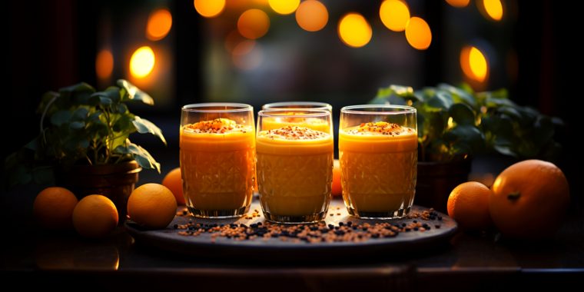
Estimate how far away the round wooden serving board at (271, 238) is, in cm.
104.0
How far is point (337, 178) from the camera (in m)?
1.258
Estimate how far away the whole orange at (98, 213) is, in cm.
110.7
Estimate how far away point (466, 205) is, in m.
1.121
